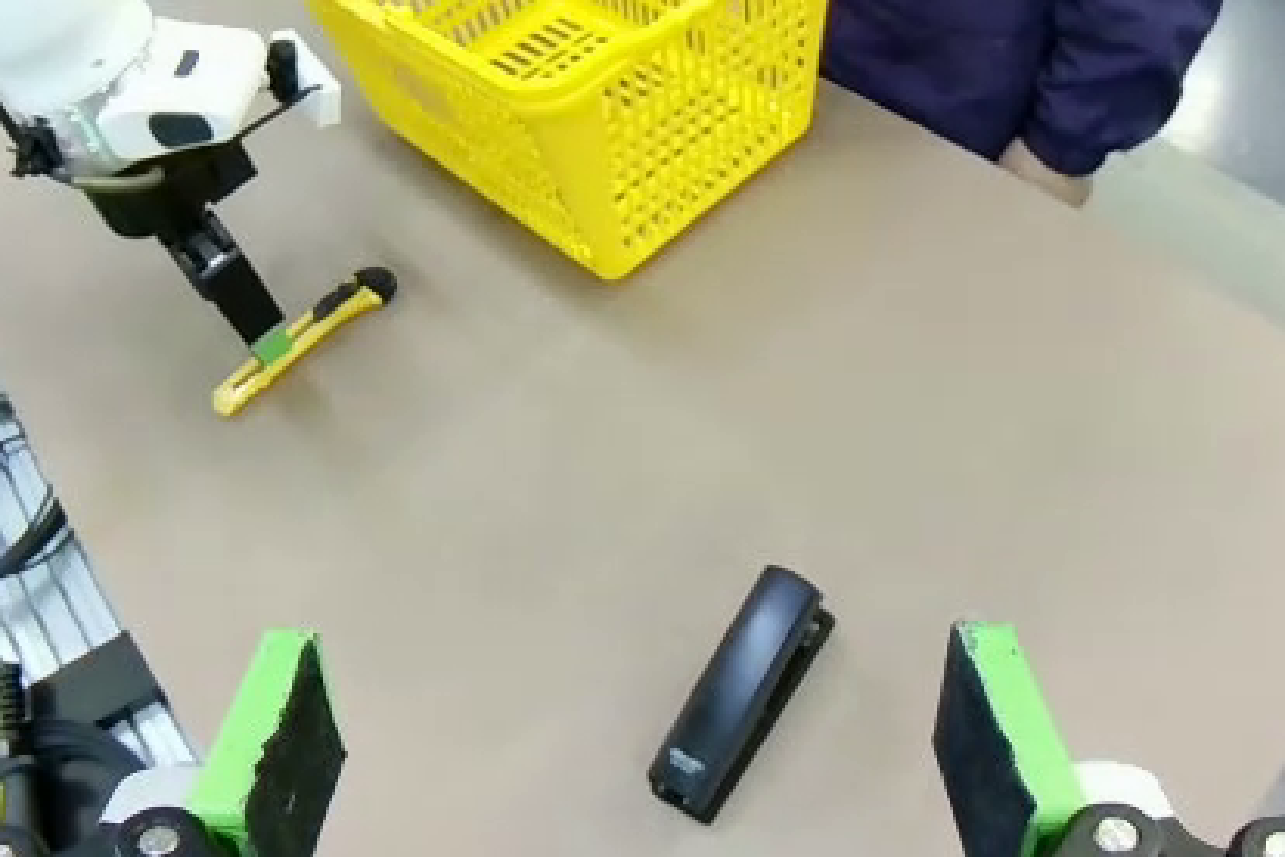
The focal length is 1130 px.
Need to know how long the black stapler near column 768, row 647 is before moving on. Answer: About 12 centimetres.
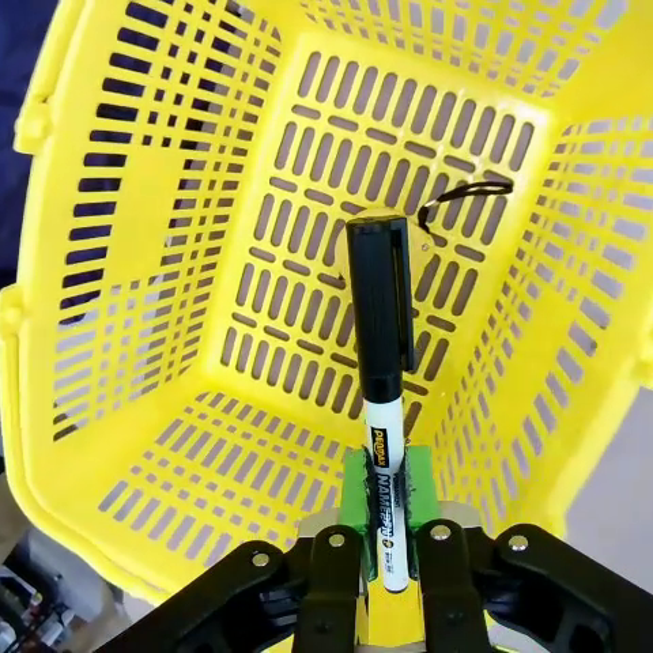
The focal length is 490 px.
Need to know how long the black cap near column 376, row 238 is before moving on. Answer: About 5 centimetres.
